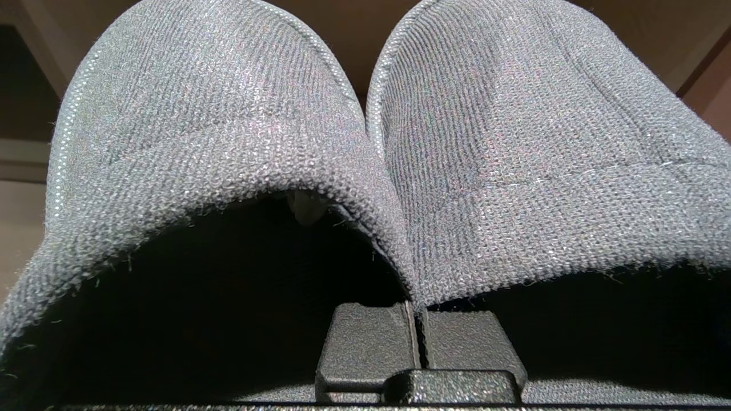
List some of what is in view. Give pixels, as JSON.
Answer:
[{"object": "slippers", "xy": [365, 143]}]

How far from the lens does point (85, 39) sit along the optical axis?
72.3 cm

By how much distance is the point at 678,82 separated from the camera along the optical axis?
67.7cm
